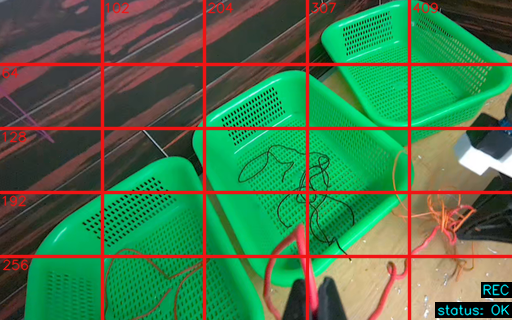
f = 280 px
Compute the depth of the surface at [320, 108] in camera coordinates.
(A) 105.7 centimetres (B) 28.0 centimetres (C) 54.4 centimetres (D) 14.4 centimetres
(C) 54.4 centimetres

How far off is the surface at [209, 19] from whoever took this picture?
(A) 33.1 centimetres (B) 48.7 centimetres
(B) 48.7 centimetres

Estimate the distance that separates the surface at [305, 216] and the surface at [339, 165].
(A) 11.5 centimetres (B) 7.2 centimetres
(A) 11.5 centimetres

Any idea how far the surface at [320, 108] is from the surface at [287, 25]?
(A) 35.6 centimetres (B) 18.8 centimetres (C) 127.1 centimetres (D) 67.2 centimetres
(B) 18.8 centimetres

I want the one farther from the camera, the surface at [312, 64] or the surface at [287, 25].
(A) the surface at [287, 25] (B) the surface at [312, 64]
(B) the surface at [312, 64]

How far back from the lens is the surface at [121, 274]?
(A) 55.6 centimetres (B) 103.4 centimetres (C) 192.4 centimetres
(A) 55.6 centimetres

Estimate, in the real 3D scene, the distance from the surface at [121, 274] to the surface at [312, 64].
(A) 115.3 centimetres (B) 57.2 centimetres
(B) 57.2 centimetres

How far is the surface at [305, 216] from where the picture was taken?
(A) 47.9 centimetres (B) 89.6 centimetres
(A) 47.9 centimetres

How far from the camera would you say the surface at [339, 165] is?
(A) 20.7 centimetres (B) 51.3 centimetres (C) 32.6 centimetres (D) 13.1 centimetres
(B) 51.3 centimetres

